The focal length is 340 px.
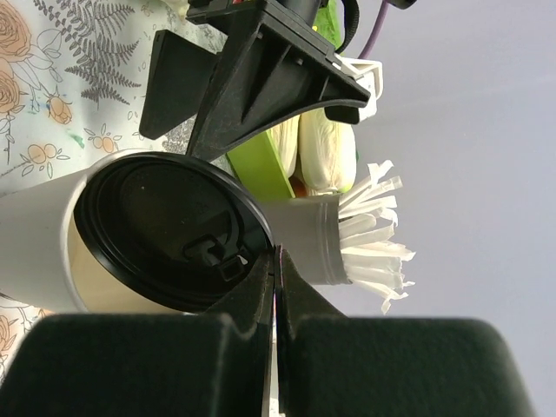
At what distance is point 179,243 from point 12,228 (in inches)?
2.72

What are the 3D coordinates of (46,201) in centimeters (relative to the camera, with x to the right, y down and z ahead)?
(-9.5, -0.4, 13.8)

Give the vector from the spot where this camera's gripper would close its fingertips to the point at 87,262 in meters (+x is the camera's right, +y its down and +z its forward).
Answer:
(-0.088, 0.005, 0.010)

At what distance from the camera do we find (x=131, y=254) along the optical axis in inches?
6.40

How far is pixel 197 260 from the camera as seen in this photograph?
0.533 feet

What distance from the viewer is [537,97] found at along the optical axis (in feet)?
1.994

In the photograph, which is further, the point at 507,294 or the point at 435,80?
the point at 435,80

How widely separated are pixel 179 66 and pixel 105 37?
3.70 inches

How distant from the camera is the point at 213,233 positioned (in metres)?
0.154

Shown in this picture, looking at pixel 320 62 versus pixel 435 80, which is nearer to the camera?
pixel 320 62

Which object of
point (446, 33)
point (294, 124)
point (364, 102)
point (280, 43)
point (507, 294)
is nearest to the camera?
point (280, 43)

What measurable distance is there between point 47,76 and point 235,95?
152 millimetres

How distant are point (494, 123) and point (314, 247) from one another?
1.655ft

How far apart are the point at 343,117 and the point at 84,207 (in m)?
0.212

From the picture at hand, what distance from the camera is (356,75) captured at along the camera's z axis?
0.818 feet

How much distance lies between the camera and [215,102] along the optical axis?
0.584 ft

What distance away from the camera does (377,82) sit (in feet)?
0.882

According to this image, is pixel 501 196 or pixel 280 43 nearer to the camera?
pixel 280 43

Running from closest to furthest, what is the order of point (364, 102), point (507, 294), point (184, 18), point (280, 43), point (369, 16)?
point (280, 43) < point (364, 102) < point (184, 18) < point (507, 294) < point (369, 16)

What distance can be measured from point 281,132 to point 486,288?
483 millimetres

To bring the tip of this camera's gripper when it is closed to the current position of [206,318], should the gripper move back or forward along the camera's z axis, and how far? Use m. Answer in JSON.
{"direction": "back", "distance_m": 0.115}

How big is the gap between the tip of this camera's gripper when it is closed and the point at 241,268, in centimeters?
1.8

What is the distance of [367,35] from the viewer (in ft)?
2.409

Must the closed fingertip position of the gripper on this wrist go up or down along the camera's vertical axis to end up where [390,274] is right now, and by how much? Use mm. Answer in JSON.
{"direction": "down", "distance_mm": 39}

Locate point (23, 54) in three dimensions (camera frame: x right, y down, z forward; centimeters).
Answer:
(-16.8, -10.4, 22.3)

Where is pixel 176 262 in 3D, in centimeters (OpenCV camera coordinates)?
(-4.9, 2.5, 16.6)

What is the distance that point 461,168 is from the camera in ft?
2.132
